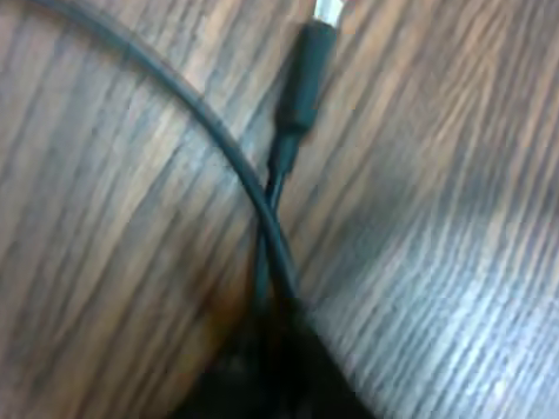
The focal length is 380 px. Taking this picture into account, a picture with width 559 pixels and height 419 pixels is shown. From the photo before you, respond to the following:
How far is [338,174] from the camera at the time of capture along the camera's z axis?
0.102 m

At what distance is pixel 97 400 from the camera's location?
9.9 cm

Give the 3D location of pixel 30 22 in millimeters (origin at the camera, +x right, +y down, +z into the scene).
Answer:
(-65, -48, 98)

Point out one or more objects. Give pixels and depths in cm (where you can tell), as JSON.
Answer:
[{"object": "silver-tipped plug", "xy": [304, 72], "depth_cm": 9.5}, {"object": "cable", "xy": [274, 226]}]

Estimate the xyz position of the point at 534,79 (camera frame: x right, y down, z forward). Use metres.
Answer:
(0.070, -0.036, 0.103)

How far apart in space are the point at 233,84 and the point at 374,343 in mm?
78

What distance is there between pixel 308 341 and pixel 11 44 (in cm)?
10.5

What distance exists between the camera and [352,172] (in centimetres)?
10.2

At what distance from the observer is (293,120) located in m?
0.095

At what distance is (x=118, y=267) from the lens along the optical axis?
99mm

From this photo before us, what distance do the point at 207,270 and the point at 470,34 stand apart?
9.5 cm

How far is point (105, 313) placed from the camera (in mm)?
99

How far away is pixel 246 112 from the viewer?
0.101 m

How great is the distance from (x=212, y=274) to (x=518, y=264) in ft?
0.273

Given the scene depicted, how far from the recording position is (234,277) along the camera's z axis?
0.101 meters
